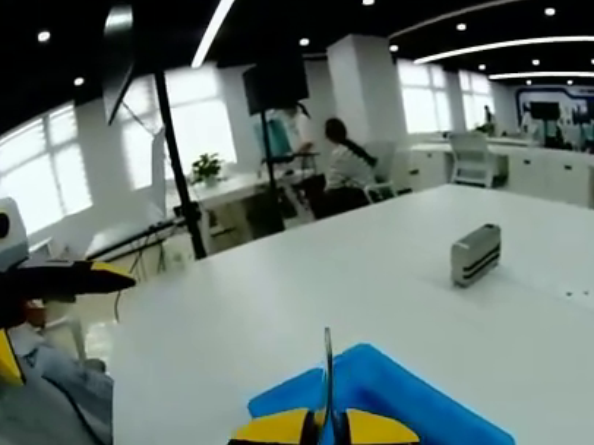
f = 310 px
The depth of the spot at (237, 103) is 4.3 meters.
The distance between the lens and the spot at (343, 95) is 4.1 meters.
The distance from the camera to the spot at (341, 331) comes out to 0.4 meters.
